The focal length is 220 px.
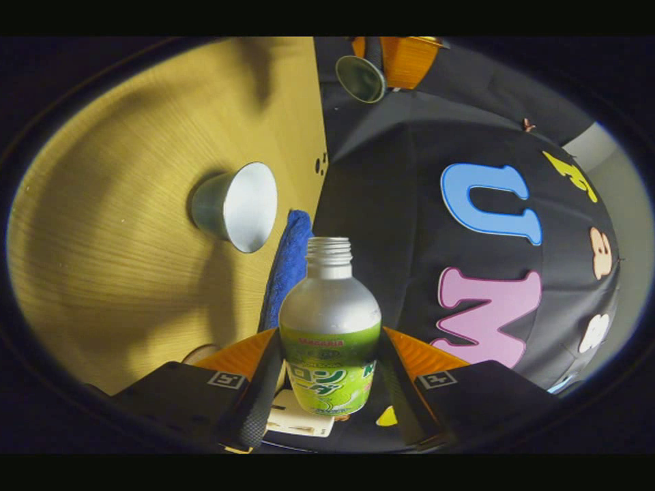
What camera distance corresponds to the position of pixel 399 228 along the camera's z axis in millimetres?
532

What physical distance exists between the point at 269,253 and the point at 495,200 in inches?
22.69

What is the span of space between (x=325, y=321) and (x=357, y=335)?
0.020 metres

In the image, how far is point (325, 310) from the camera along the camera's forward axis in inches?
4.29

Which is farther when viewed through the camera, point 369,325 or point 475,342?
point 475,342

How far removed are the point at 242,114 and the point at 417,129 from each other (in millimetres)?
632

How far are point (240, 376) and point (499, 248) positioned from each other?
23.62 inches

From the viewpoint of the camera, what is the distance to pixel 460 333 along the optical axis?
413 mm

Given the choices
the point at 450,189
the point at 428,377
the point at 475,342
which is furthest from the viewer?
the point at 450,189

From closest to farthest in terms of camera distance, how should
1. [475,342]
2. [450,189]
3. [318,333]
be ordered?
1. [318,333]
2. [475,342]
3. [450,189]

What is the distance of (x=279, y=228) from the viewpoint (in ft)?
1.129

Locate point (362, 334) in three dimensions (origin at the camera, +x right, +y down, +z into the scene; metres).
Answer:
(0.019, 0.056, 0.109)

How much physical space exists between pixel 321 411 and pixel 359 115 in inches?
26.82

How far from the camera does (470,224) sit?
45.9 cm

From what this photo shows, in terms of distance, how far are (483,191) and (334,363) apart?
60.3 cm

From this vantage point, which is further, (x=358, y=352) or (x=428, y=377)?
(x=358, y=352)

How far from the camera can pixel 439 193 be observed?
51.2cm

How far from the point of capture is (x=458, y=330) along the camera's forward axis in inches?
16.42

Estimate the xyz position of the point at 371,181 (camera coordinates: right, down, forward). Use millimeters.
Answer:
(127, -212, 593)

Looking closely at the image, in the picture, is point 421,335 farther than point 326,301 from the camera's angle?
Yes

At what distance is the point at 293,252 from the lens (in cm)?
36.7

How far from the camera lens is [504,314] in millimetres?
381

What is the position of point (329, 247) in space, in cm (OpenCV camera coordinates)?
(0.1, 0.1, 12.4)
